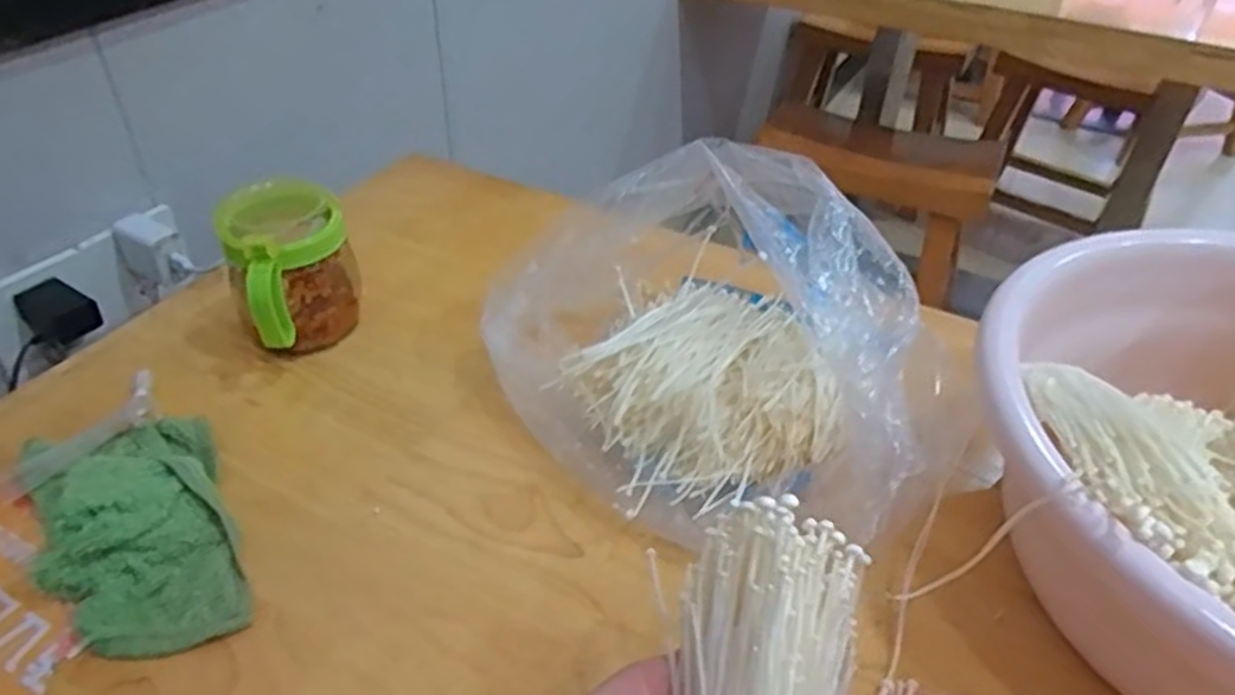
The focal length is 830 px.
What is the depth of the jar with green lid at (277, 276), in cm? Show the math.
Edges: (263, 180), (315, 351)
Real span ≈ 12.3 cm
Apparent span = √((315 − 263)² + (351 − 180)²) = 179 px
Depth = focal length × real span / apparent span = 830 × 12.3 / 179 = 57.0 cm
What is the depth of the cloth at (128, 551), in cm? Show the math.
Edges: (157, 418), (155, 656)
Real span ≈ 12.8 cm
Apparent span = √((157 − 155)² + (656 − 418)²) = 238 px
Depth = focal length × real span / apparent span = 830 × 12.8 / 238 = 44.6 cm
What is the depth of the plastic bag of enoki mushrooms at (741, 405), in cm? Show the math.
Edges: (641, 166), (864, 547)
Real span ≈ 26.1 cm
Apparent span = √((864 − 641)² + (547 − 166)²) = 441 px
Depth = focal length × real span / apparent span = 830 × 26.1 / 441 = 49.1 cm
